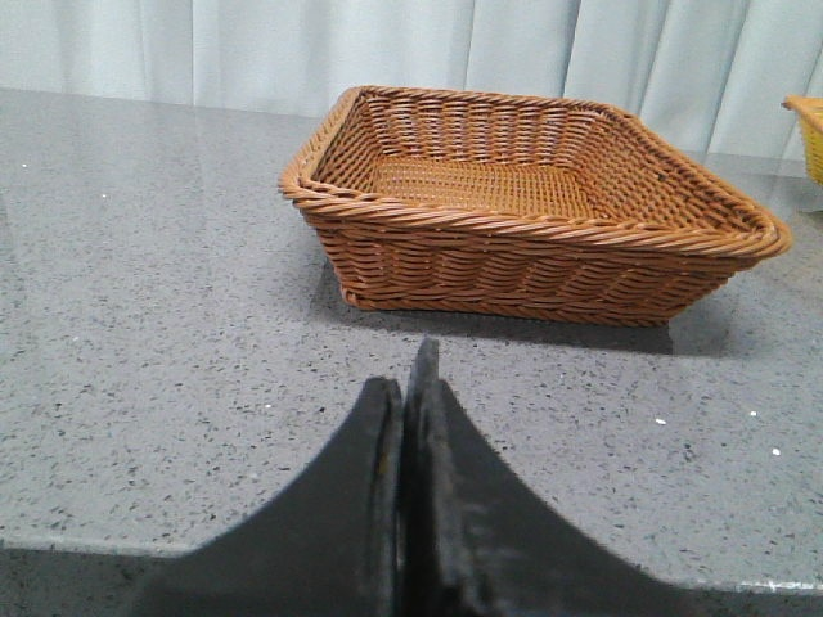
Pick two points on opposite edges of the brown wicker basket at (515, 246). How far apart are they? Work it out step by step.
Real size ~ 23.8 cm
Edge pixels: (281, 191), (783, 223)
Apparent size = sqrt((783 - 281)**2 + (223 - 191)**2) = 503 px
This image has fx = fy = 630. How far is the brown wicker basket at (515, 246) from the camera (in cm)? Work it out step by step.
Distance = focal length * real size / apparent size = 630 * 23.8 / 503 = 29.8 cm
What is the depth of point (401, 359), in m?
0.287
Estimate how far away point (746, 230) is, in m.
0.315
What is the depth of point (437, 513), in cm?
7.5
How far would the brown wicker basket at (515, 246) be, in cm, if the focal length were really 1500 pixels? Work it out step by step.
Distance = focal length * real size / apparent size = 1500 * 23.8 / 503 = 71.0 cm
